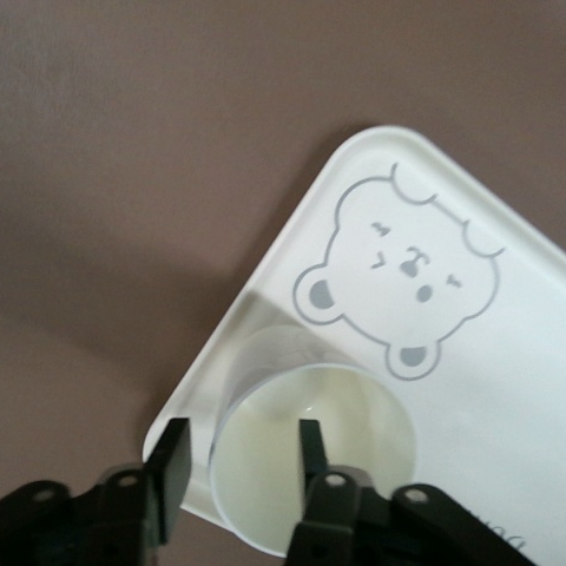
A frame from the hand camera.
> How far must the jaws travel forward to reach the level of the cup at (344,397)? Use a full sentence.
Counting only the direction the gripper points, the cup at (344,397) is ahead of the jaw tips by 6 centimeters.
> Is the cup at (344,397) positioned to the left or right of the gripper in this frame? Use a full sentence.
With the gripper as reference, the cup at (344,397) sits to the right.
